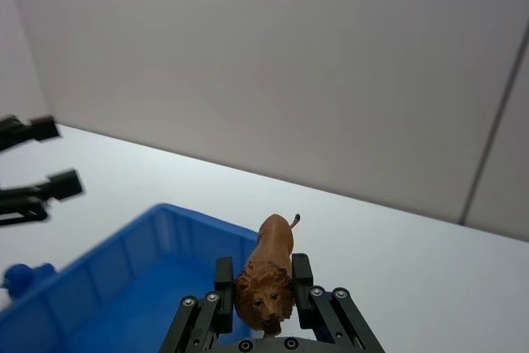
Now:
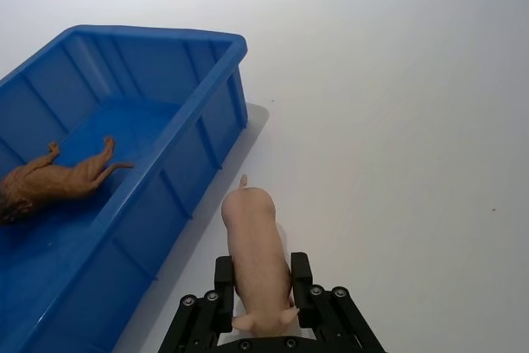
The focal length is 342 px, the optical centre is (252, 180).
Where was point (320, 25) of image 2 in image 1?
[334, 225]
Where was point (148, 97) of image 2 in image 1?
[200, 261]
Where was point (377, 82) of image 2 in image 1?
[374, 285]
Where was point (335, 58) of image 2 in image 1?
[344, 257]
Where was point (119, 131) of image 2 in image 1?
[174, 287]
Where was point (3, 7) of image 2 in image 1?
[90, 153]
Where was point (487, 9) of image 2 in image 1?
[457, 239]
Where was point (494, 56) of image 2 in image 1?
[461, 281]
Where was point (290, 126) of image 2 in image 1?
hidden
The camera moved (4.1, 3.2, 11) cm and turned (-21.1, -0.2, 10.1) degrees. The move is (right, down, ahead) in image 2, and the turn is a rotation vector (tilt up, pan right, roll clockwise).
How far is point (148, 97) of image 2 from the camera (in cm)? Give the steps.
Match in image 1: (200, 261)
Lens distortion: small
Without the rotation = (200, 261) rotated by (21.1, 0.2, -10.1) degrees = (206, 142)
Disparity in x = 206 - 148 = 58 px
Pixels from centre = 206 - 252 = -46 px
Depth = (focal length × move right - pixels from centre × move ahead) / disparity = (342 × 4.1 - (-46) × 11) / 58 = (1402.2 - (-506)) / 58 = 1908.2 / 58 = 32.9 cm
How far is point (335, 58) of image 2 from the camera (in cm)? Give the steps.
Match in image 1: (344, 257)
Lens distortion: small
Without the rotation = (344, 257) rotated by (21.1, 0.2, -10.1) degrees = (346, 113)
Disparity in y = 113 - 58 = 55 px
Pixels from centre = 113 - 180 = -67 px
Depth = (focal length × move down - pixels from centre × move ahead) / disparity = (342 × 3.2 - (-67) × 11) / 55 = (1094.4 - (-737)) / 55 = 1831.4 / 55 = 33.3 cm
